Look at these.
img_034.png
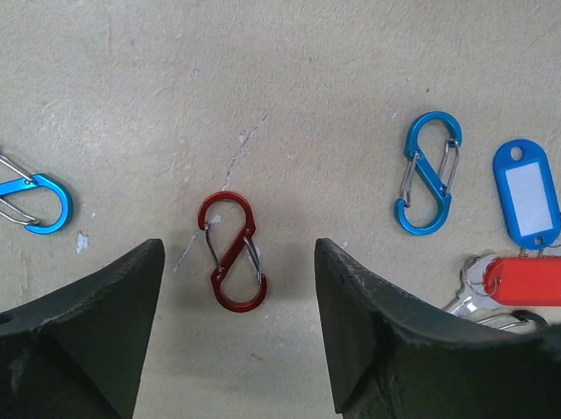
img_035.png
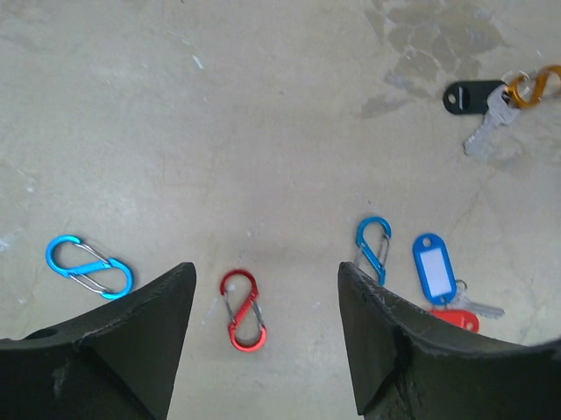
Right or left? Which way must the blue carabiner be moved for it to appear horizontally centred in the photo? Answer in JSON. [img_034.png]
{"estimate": "left"}
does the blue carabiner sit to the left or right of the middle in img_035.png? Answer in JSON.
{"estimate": "left"}
